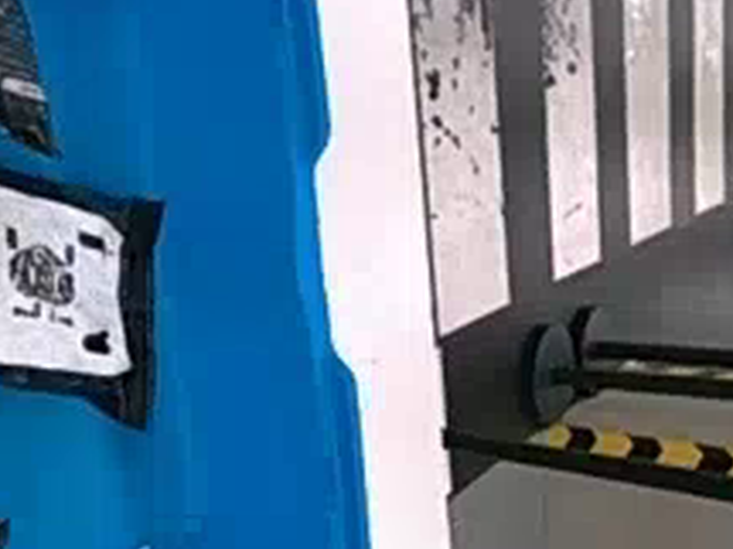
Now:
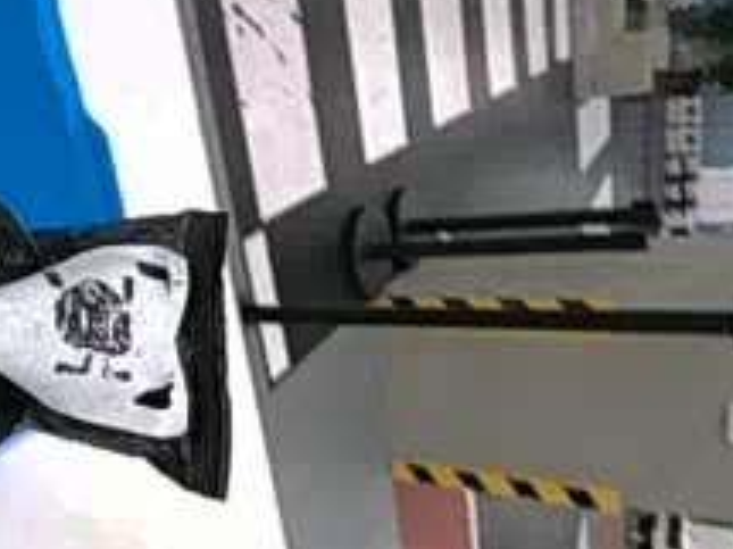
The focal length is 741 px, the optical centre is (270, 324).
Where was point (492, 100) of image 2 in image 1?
[696, 218]
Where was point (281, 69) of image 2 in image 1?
[474, 181]
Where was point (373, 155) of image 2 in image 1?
[562, 272]
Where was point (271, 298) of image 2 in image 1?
[441, 420]
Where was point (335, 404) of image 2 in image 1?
[497, 537]
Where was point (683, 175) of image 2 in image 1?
out of view
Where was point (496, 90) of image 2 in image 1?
[701, 207]
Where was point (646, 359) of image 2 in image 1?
out of view
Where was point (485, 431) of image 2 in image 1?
out of view
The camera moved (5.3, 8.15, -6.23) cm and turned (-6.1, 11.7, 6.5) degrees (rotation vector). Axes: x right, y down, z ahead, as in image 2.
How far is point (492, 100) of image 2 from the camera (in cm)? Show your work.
Match in image 1: (696, 218)
Lens distortion: small
Without the rotation = (696, 218) rotated by (6.1, -11.7, -6.5) degrees = (503, 112)
Shift in y = 112 - 100 = 12 px
Pixels from centre = 112 - 324 = -212 px
Depth = (focal length · move down - pixels from centre · move ahead) / shift = (741 · 8.15 - (-212) · (-6.23)) / 12 = (6039.15 - 1320.76) / 12 = 4718.39 / 12 = 393.2 cm
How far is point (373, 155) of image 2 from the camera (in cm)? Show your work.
Match in image 1: (562, 272)
Lens distortion: small
Without the rotation = (562, 272) rotated by (6.1, -11.7, -6.5) degrees = (390, 174)
Shift in y = 174 - 155 = 19 px
Pixels from centre = 174 - 324 = -150 px
Depth = (focal length · move down - pixels from centre · move ahead) / shift = (741 · 8.15 - (-150) · (-6.23)) / 19 = (6039.15 - 934.5) / 19 = 5104.65 / 19 = 268.7 cm
